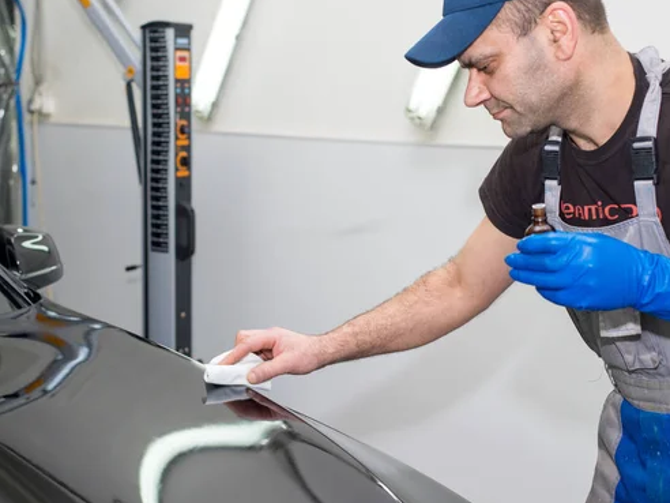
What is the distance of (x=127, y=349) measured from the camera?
1718 mm

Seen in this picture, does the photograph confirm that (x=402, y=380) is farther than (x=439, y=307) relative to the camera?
Yes

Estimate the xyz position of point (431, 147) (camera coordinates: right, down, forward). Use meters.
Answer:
(0.33, -0.35, 3.08)

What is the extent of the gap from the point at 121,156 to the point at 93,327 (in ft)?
9.13

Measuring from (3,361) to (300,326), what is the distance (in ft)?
6.97

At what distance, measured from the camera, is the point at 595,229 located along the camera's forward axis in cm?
160

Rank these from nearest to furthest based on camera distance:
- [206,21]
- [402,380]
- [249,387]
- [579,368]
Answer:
1. [249,387]
2. [579,368]
3. [402,380]
4. [206,21]

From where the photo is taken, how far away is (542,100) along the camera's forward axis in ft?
5.02

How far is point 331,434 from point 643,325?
59cm

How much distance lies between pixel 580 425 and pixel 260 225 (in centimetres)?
159

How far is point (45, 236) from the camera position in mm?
2167

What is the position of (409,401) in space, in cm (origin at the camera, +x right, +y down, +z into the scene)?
(27, 55, 330)

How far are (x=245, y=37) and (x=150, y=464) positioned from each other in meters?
2.68

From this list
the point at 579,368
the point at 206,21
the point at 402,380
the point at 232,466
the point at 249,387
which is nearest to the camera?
the point at 232,466

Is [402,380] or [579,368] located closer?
[579,368]

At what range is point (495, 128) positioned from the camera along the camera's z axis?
9.47 feet

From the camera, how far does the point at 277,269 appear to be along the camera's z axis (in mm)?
3722

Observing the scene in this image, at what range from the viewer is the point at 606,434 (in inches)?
66.4

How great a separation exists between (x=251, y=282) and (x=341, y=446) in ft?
7.73

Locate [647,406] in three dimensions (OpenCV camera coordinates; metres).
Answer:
(0.55, 0.27, 1.59)

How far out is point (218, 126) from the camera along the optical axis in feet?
12.8

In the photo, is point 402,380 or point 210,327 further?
point 210,327

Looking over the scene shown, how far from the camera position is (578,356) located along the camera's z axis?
2.77 metres
